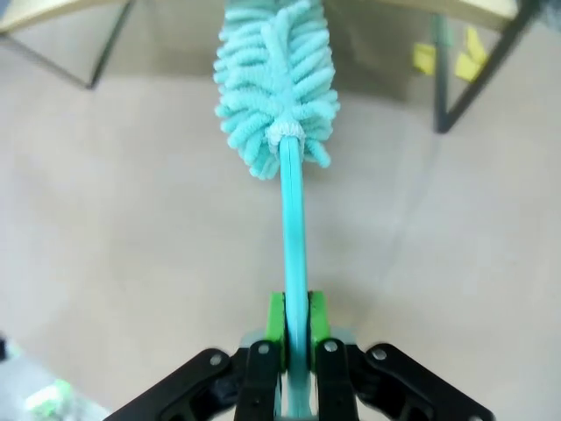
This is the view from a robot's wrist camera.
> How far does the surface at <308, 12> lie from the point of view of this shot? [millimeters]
Maybe 153mm.
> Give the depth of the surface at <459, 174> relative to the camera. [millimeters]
Looks like 253mm.
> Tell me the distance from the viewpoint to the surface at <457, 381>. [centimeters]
I'd say 23.9cm.
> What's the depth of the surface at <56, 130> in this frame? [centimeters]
Close to 33.8cm.
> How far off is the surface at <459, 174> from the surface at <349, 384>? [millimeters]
The distance is about 239mm.
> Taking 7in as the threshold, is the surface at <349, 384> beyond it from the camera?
No.
